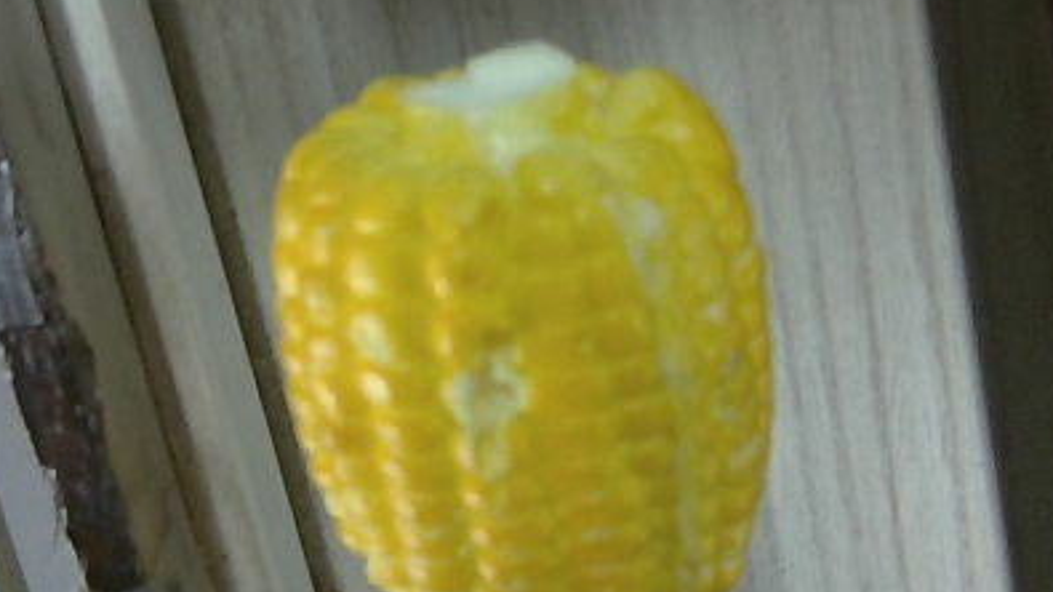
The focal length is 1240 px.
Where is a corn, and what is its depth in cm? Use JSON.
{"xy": [521, 286], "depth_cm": 11.4}
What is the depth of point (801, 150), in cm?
23.8
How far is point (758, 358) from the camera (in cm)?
12.7
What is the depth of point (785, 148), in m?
0.238
